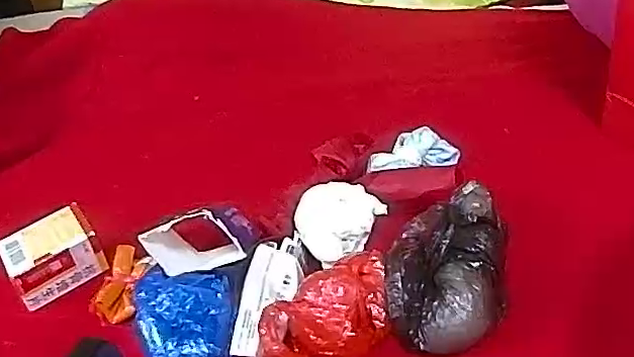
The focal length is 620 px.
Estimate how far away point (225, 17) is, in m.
0.750
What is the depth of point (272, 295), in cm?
36.0
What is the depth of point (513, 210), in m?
0.437
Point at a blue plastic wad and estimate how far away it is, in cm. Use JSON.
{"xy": [183, 320], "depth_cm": 35.5}
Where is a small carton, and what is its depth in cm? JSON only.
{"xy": [51, 254], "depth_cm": 42.0}
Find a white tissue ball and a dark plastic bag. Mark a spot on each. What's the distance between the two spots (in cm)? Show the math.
White tissue ball: at (333, 220), depth: about 41.7 cm
Dark plastic bag: at (452, 266), depth: about 35.8 cm
Gap across the image: about 7.7 cm
Depth gap = 41.7 - 35.8 = 5.9 cm
Distance = sqrt(gap across the image^2 + depth gap^2) = sqrt(7.7^2 + 5.9^2) = 9.7 cm
